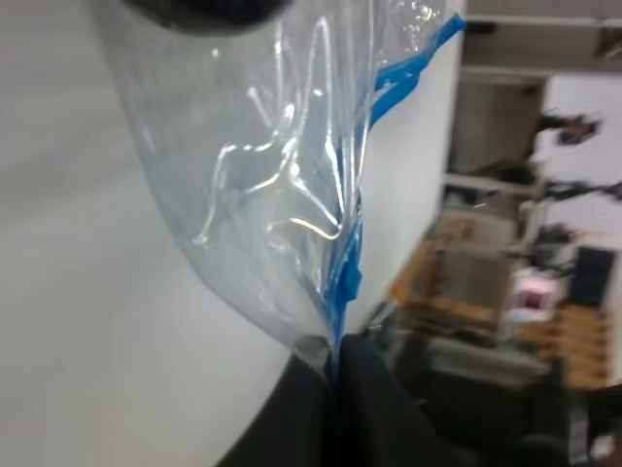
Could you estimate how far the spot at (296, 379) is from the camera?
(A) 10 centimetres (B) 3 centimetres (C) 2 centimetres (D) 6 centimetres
(A)
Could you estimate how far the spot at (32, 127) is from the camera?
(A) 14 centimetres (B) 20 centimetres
(A)
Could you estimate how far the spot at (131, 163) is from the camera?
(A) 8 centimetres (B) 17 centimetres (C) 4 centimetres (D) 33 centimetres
(B)
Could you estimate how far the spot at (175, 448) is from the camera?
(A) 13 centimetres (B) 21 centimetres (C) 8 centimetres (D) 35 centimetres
(B)
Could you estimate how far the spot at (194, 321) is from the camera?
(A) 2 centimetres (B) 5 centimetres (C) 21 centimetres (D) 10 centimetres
(C)
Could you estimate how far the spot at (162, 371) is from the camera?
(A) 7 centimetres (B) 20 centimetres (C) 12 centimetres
(B)
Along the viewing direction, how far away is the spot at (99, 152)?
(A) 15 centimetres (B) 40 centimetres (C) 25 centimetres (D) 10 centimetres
(A)
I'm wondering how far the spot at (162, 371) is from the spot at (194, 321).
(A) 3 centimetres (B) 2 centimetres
(B)
